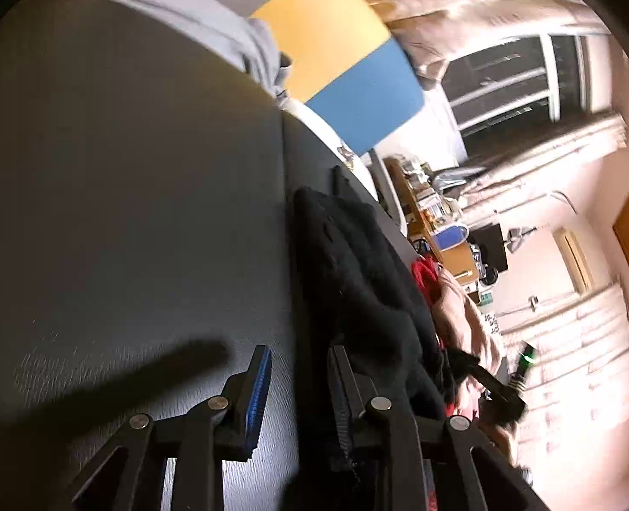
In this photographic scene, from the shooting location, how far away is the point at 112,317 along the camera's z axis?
9.9 centimetres

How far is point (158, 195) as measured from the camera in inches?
5.82

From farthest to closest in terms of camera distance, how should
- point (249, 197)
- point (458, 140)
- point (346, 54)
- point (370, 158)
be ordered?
point (458, 140) > point (370, 158) > point (346, 54) > point (249, 197)

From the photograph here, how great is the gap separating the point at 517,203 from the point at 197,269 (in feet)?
7.66

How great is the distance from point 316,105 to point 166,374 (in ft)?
3.29

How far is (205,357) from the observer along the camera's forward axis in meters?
0.13

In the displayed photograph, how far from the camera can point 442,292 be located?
1.918 ft

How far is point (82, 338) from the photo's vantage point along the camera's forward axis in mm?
81

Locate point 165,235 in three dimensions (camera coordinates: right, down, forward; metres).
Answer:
(-0.090, -0.014, 0.143)

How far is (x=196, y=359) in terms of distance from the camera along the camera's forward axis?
128mm

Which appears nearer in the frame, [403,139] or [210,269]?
[210,269]

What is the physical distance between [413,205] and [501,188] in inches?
30.78

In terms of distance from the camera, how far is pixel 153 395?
3.89 inches

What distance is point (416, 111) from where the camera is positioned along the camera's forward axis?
993 millimetres

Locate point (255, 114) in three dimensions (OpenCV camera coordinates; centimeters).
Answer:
(-7.2, -18.1, 29.8)

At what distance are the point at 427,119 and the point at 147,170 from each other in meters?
1.57

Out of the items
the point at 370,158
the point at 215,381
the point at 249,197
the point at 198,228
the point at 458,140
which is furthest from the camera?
the point at 458,140

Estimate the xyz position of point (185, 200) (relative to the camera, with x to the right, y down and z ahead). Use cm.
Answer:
(-8.8, -4.0, 16.6)

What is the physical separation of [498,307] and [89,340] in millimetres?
3334

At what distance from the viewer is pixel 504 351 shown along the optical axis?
2.26 metres

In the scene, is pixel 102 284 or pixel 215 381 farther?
pixel 215 381

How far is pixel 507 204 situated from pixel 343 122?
1561mm

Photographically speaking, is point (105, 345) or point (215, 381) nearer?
point (105, 345)
